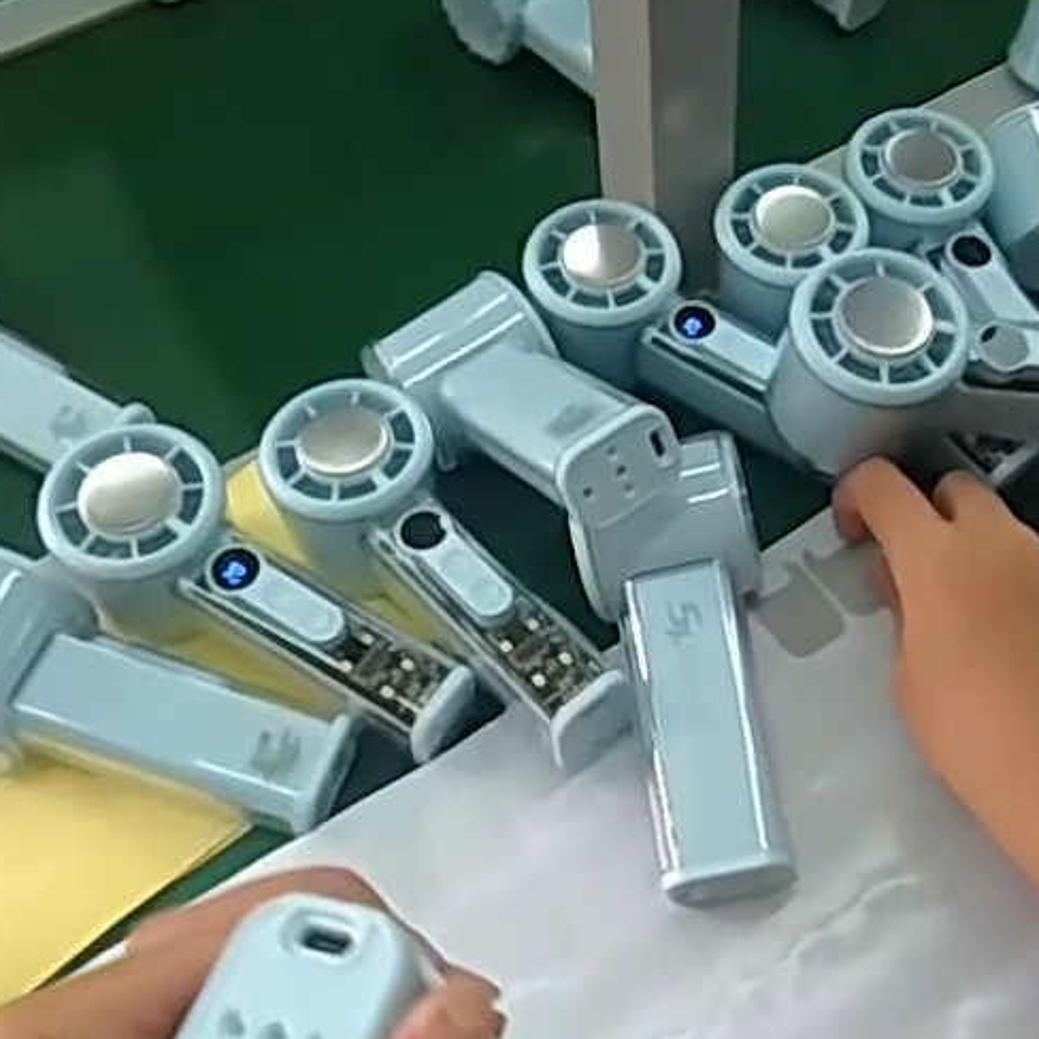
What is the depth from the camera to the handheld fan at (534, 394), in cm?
44.6
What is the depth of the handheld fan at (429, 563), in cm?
43.2
